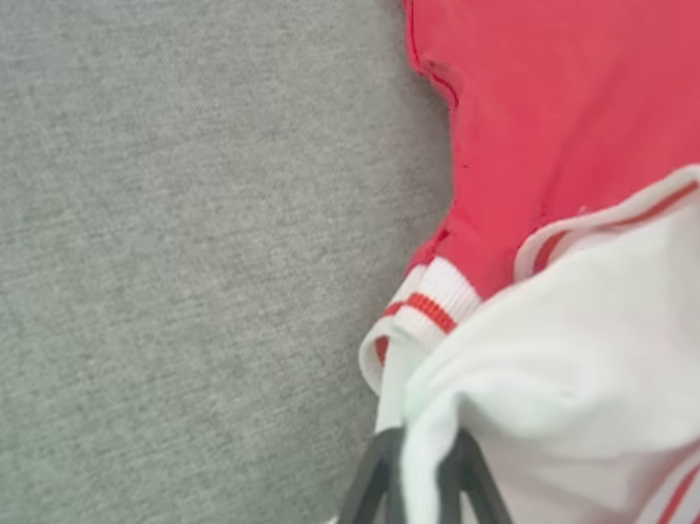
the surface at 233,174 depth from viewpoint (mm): 169
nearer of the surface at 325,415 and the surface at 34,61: surface at 325,415
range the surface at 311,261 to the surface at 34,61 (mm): 81
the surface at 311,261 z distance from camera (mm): 160
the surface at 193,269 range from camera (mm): 153
